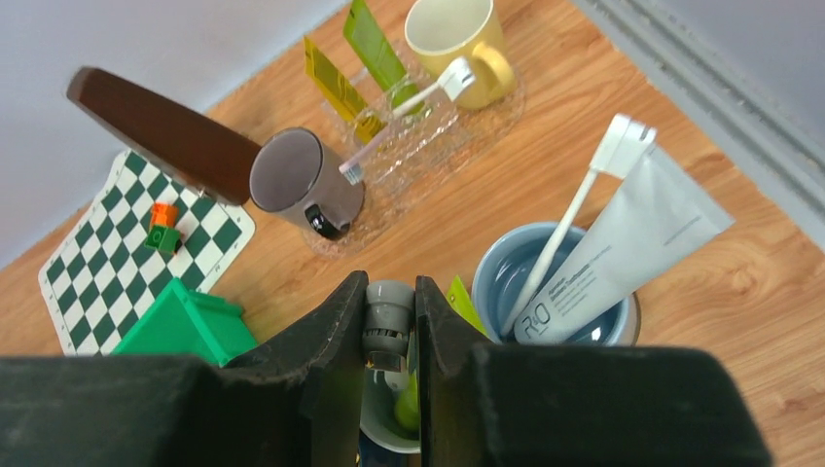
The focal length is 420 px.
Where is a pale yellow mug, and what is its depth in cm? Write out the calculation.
Position in the image: (450, 26)
Edges: (420, 62), (503, 38)
Size in pixels = √((503 - 420)² + (62 - 38)²) = 86 px
Actual size ≈ 7.6 cm
Depth = focal length · actual size / size in pixels = 420 · 7.6 / 86 = 37.1 cm
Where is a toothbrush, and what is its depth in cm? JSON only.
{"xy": [456, 78], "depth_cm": 30.7}
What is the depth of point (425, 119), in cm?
36.5
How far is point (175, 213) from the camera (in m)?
0.584
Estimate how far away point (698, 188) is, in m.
0.176
